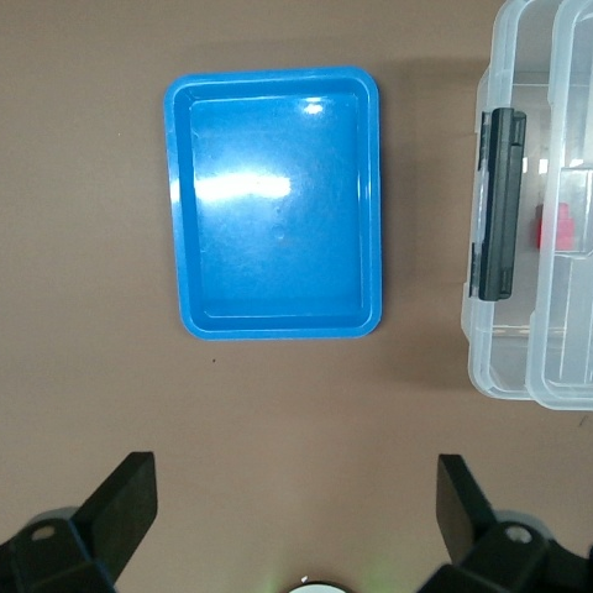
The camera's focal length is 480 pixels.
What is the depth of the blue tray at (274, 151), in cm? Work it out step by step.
Real size ≈ 33.0 cm
Opposite edges: (269, 72), (281, 338)
Size in the image = sqrt((281 - 269)^2 + (338 - 72)^2) = 266 px
Distance from the camera = focal length * real size / size in the image = 480 * 33.0 / 266 = 59.5 cm
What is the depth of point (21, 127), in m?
0.624
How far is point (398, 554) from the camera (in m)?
0.708
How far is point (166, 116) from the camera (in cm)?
59.0
